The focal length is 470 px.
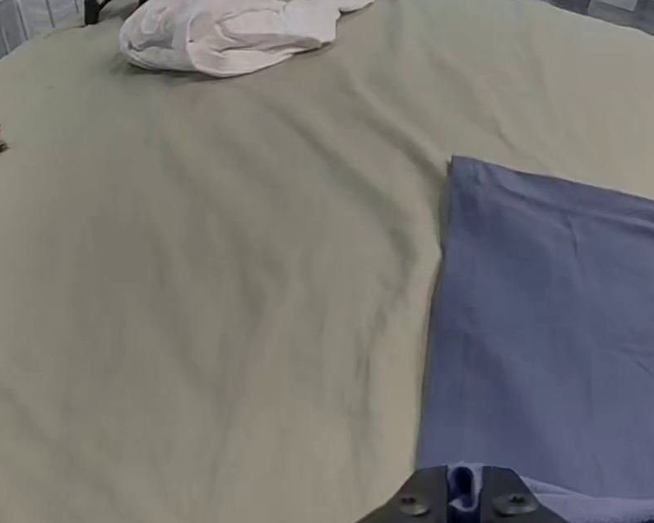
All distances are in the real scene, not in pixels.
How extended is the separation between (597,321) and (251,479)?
0.220 m

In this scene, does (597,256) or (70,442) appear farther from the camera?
(597,256)

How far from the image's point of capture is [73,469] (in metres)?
0.221

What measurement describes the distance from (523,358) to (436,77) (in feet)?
1.175

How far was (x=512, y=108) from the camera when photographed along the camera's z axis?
0.435 metres

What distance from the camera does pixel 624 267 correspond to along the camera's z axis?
11.02 inches

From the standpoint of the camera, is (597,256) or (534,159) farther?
(534,159)

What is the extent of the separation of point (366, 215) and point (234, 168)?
0.401ft

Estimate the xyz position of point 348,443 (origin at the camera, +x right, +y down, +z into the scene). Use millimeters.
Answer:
(7, 90, 222)

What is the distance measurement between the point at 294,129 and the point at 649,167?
33.9cm

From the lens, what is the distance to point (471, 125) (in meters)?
0.412

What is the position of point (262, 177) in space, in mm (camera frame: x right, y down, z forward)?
(-52, -66, 369)

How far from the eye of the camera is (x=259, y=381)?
0.818 feet

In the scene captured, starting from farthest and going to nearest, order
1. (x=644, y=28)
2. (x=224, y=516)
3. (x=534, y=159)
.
(x=644, y=28) → (x=534, y=159) → (x=224, y=516)

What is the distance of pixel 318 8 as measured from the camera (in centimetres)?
60.5

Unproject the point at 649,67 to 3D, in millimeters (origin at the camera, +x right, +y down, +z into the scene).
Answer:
(471, -309, 550)

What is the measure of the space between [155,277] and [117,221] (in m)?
0.075

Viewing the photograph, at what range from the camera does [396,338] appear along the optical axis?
0.260 meters

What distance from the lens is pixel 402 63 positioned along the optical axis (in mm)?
514

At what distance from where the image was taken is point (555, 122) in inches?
16.41

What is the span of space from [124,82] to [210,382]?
43.0cm

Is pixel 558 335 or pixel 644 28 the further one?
pixel 644 28

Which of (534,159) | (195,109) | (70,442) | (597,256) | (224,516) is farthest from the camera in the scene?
(195,109)
